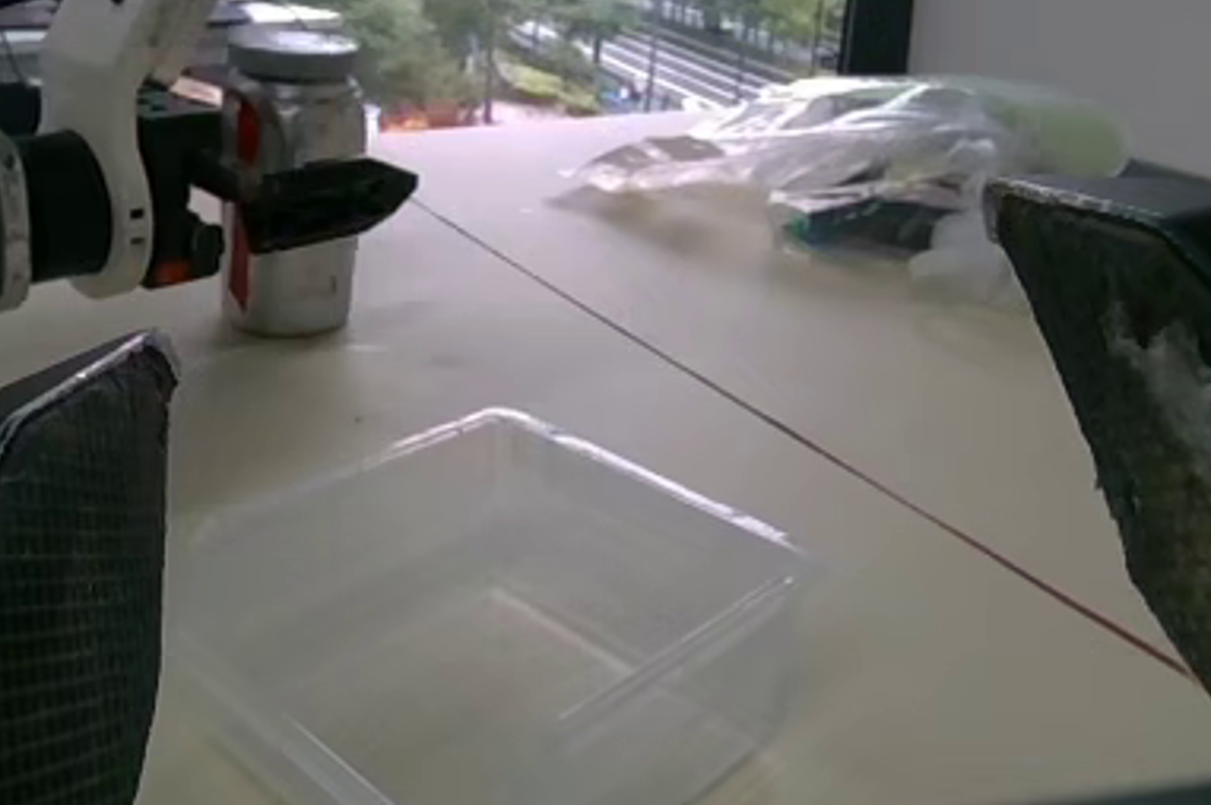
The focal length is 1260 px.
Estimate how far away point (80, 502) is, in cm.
8.2
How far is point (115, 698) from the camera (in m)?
0.080
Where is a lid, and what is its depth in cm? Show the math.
Position in the image: (267, 52)
Endpoints: (228, 49), (352, 60)
Size in pixels = √((352 - 228)² + (60 - 49)²) = 124 px
Actual size ≈ 4.4 cm
Distance = focal length × actual size / size in pixels = 1260 × 4.4 / 124 = 44.7 cm
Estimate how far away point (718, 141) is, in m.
0.639
